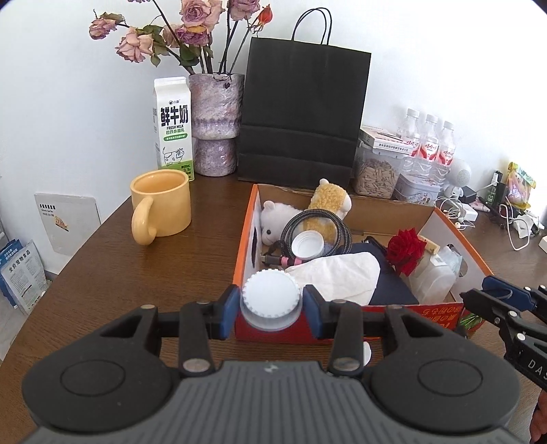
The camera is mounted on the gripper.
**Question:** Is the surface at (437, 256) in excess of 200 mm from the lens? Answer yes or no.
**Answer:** yes

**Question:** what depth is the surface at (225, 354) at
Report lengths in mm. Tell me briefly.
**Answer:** From the lens, the surface at (225, 354) is about 226 mm away.

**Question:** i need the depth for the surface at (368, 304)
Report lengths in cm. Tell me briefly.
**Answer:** Along the camera's viewing axis, the surface at (368, 304) is 25.7 cm out.

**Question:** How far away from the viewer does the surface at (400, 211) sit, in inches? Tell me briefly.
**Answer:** The camera is separated from the surface at (400, 211) by 15.9 in.

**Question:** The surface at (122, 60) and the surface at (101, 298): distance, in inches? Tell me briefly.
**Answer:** The surface at (122, 60) and the surface at (101, 298) are 25.9 in apart.

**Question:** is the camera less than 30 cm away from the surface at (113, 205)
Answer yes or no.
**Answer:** no

